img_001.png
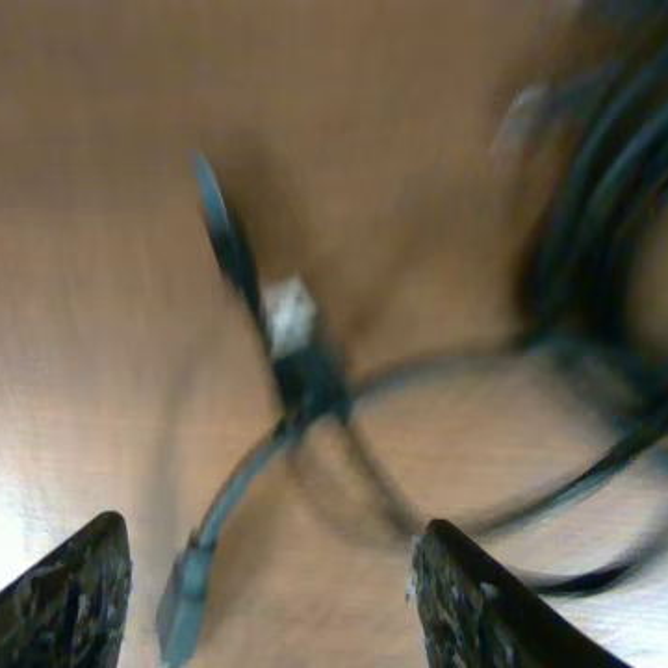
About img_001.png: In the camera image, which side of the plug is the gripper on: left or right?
right
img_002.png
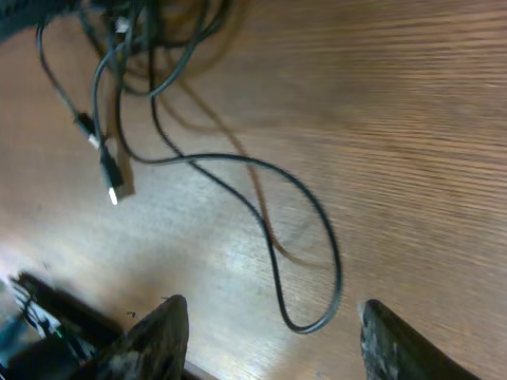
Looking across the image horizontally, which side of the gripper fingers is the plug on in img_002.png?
left
